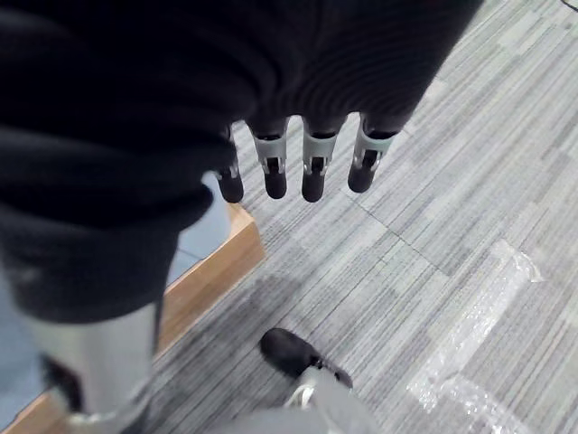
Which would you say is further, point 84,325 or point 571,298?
point 571,298

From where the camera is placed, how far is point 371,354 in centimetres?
53.4

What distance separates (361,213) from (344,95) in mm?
572

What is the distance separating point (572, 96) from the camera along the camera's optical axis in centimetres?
69.4

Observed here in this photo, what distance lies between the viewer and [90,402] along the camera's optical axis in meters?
0.154

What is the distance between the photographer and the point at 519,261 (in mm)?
566

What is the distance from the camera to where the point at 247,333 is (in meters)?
0.558

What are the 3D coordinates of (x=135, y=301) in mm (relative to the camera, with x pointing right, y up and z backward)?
(-58, -29, -118)

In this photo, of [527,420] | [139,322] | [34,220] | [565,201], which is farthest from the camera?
[565,201]

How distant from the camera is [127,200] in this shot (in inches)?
3.47

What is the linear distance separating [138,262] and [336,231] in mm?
543

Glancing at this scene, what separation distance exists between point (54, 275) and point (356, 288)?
54.5 cm

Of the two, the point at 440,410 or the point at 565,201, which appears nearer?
the point at 440,410

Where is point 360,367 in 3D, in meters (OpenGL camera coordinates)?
(0.157, -0.251, -0.526)

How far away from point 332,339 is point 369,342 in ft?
0.227

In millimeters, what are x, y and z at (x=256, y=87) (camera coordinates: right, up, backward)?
(-4, 35, -69)

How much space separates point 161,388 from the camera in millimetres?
534

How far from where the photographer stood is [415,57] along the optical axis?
70 mm

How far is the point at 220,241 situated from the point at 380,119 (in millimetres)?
375

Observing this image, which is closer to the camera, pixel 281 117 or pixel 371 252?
pixel 281 117

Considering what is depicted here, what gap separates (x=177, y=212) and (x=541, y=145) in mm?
877

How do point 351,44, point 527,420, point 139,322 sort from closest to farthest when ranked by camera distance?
point 351,44, point 139,322, point 527,420

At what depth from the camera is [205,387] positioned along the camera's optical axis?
53.0 cm
